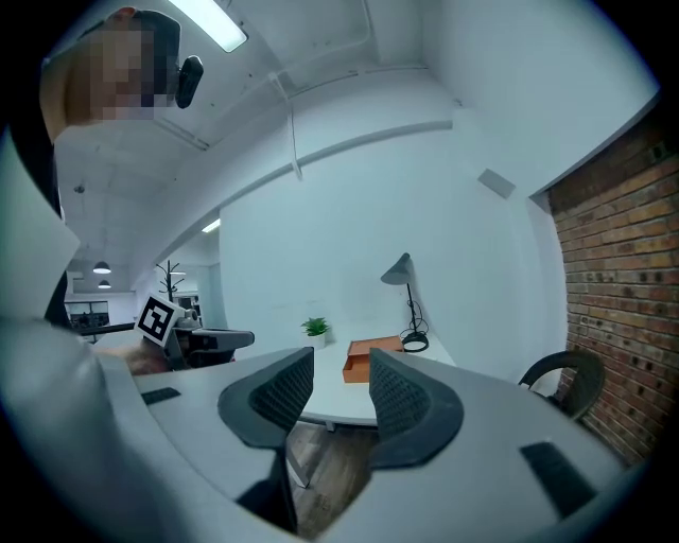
Question: What distance separates the drawer box near [359, 374] from the camera?
Answer: 53 cm.

Question: How much farther away does the spot at [257, 228] sit than the spot at [320, 143]?
Answer: 21 cm.

Question: Let me know the depth of the spot at [221, 268].
Answer: 141 cm.

